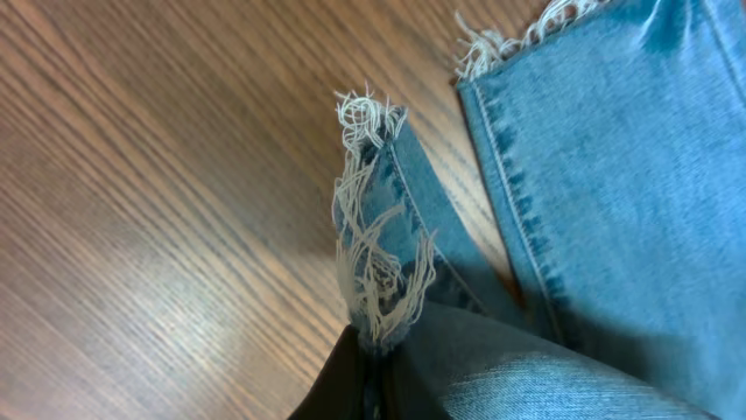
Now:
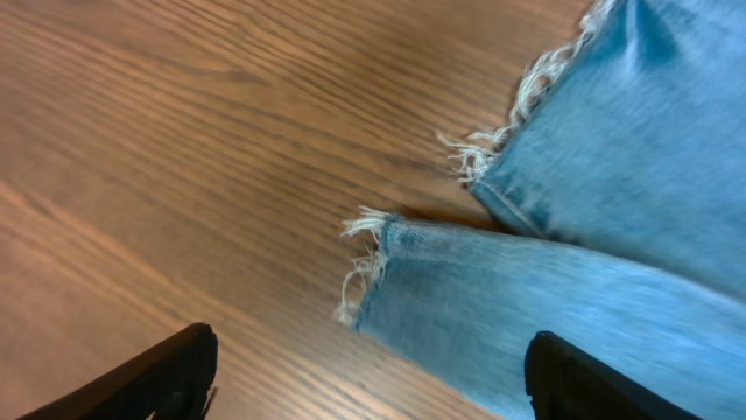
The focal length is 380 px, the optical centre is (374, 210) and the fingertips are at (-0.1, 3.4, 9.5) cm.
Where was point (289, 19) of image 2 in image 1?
out of view
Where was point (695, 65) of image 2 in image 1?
[682, 64]
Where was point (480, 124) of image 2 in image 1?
[495, 26]
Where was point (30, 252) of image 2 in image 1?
out of view
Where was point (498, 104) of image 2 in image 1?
[519, 14]
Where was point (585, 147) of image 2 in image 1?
[573, 93]
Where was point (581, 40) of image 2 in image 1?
out of view
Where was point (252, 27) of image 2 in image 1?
out of view
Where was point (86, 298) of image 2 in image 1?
out of view
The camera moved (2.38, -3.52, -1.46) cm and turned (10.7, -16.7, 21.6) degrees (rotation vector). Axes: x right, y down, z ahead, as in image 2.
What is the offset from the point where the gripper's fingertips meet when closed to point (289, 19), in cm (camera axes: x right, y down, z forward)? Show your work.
Match in image 1: out of view, so can't triangulate
Estimated depth: about 19.2 cm
Right of the camera = (x - centre x) * depth / focal length = (289 - 374) * 19.2 / 380 = -4.3 cm
Down from the camera = (y - centre y) * depth / focal length = (19 - 210) * 19.2 / 380 = -9.7 cm
Offset = (right, down, depth) - fingertips = (-4.3, -9.7, 19.2) - (-0.1, 3.4, 9.5) = (-4.2, -13.1, 9.7) cm
Would the fingertips close on that exact spot? no
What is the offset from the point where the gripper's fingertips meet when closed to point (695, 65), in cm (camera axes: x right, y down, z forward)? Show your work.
Match in image 1: (682, 64)
Lens distortion: small
Corrected for the turn = (682, 64) rotated by (-10.7, 16.7, -21.6) degrees = (787, -36)
Disparity in y = -36 - 65 = -101 px
Pixels from centre = -36 - 210 = -246 px
Depth = (focal length * move down - pixels from centre * move ahead) / disparity = (380 * (-3.52) - (-246) * (-1.46)) / (-101) = (-1337.6 - 359.16) / (-101) = -1696.76 / (-101) = 16.8 cm
Right of the camera: about 14.4 cm
Down from the camera: about -6.5 cm
Offset = (right, down, depth) - fingertips = (14.4, -6.5, 16.8) - (-0.1, 3.4, 9.5) = (14.5, -9.9, 7.3) cm
Would the fingertips close on that exact spot? no
